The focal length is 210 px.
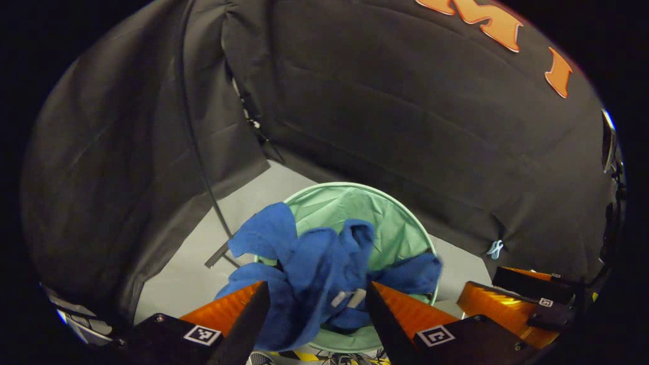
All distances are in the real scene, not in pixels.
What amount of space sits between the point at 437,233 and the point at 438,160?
534 millimetres

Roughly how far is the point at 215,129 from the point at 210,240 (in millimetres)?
494

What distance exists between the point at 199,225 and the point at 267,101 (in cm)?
64.4

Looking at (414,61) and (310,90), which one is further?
(310,90)

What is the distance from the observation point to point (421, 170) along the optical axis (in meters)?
0.74

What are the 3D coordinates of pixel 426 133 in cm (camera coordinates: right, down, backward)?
(35.4, -20.2, -63.0)

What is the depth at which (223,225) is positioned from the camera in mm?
632

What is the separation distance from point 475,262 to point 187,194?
5.219ft

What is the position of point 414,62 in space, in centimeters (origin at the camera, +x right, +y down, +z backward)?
(26.8, -41.6, -46.1)

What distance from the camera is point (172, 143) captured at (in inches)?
21.95

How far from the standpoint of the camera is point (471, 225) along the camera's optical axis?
839 mm

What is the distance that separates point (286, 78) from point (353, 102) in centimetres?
26.7

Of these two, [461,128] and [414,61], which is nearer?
[414,61]

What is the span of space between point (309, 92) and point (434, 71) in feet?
1.43

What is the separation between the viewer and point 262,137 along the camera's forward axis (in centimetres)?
88.5

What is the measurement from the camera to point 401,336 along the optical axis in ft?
0.23

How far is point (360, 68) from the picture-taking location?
21.29 inches

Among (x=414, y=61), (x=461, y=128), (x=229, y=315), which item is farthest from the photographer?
(x=461, y=128)

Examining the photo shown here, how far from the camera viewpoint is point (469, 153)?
0.61 m

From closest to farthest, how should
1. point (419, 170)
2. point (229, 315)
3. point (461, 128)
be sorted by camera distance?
1. point (229, 315)
2. point (461, 128)
3. point (419, 170)

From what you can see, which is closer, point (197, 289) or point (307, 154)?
point (197, 289)

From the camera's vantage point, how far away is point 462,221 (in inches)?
33.45

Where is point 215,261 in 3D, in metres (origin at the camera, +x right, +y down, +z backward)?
(-0.418, 0.332, -0.634)
